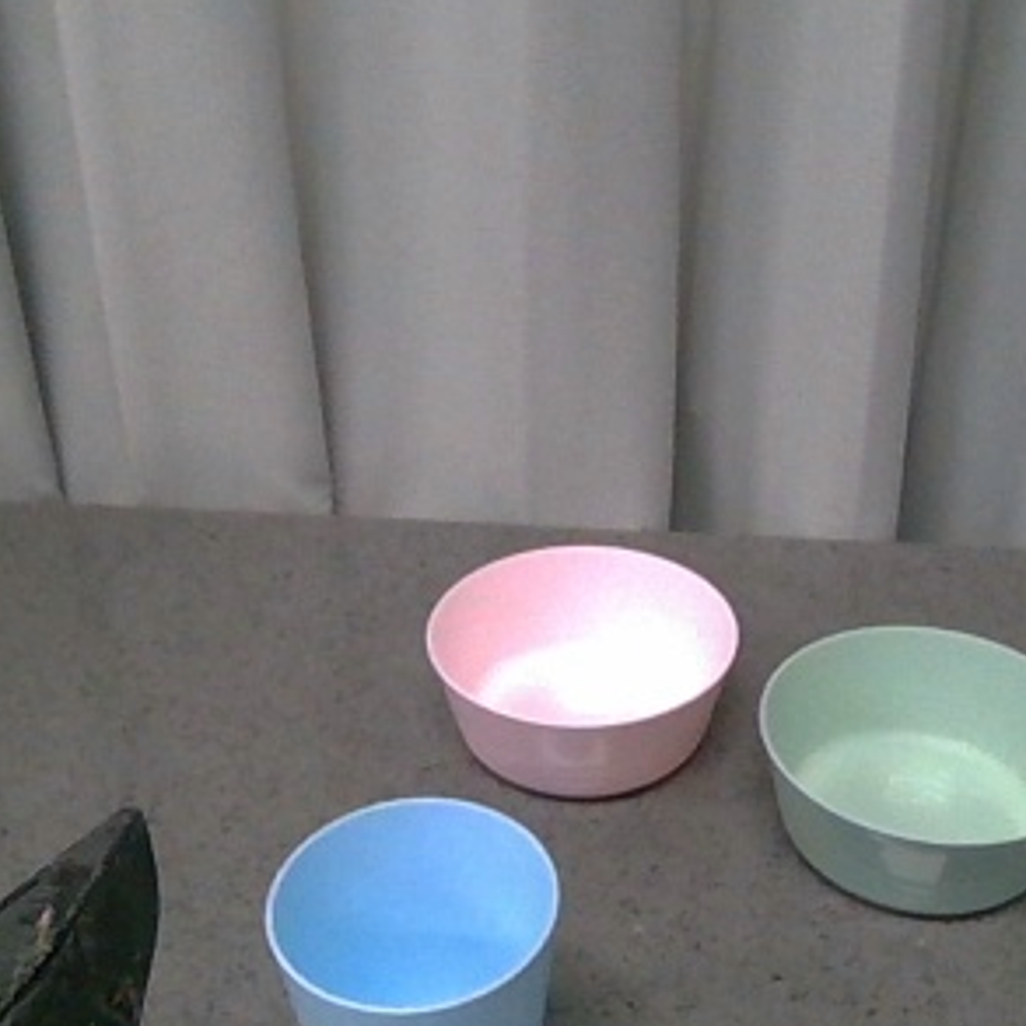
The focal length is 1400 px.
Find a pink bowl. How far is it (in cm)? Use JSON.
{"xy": [579, 660], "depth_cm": 58.5}
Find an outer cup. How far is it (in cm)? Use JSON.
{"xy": [411, 919], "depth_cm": 41.0}
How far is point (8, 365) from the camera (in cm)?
66.9
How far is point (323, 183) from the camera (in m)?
0.630
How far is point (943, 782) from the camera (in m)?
0.520
